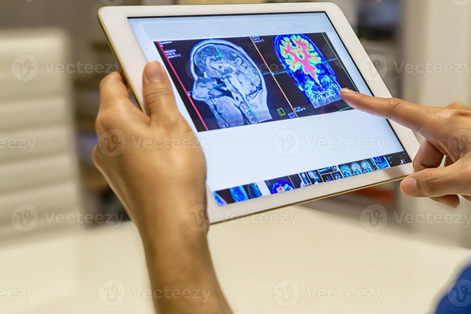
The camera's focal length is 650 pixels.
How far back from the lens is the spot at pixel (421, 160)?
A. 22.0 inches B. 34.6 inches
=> A
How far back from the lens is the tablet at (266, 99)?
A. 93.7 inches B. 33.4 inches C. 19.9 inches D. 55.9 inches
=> C
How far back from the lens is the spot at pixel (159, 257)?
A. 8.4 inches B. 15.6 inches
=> B
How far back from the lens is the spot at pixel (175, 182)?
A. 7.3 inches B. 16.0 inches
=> B
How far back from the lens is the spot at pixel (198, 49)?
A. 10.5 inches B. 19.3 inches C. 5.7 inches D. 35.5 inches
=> B
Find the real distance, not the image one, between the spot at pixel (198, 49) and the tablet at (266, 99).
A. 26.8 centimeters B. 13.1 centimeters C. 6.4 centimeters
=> C
